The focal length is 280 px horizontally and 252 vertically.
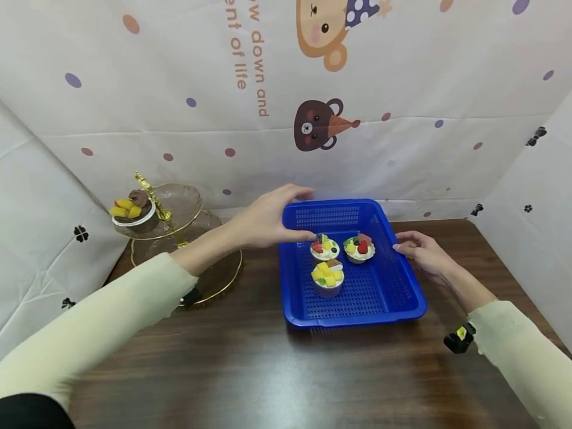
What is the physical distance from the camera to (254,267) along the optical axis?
0.708m

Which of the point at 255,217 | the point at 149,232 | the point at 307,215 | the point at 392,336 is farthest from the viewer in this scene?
the point at 307,215

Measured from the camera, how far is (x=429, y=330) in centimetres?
57.7

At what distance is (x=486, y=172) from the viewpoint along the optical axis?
0.652 meters

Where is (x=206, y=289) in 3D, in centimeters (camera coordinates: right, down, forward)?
(-18.5, 19.5, 65.5)

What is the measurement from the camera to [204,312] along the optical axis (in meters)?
0.623

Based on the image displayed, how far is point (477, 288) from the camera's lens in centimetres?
45.1

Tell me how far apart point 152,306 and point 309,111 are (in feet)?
1.334

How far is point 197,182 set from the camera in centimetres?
62.2

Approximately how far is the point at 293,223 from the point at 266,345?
0.326 meters

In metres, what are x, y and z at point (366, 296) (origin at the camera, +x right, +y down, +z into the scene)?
(0.184, 0.207, 0.626)

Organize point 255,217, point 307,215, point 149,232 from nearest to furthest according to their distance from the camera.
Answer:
point 255,217
point 149,232
point 307,215

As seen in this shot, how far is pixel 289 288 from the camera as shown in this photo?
543 millimetres

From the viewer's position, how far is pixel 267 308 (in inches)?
24.75

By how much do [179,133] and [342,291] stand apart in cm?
50.1

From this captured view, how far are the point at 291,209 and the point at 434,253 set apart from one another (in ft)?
1.138

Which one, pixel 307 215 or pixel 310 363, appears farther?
pixel 307 215

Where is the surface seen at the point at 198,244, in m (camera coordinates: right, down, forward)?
(-0.118, 0.045, 0.378)

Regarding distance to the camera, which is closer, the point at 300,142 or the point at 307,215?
the point at 300,142

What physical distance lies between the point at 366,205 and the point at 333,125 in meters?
0.285

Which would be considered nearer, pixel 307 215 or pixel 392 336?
pixel 392 336

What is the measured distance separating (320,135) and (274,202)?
209 mm

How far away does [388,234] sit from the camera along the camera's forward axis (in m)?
0.637
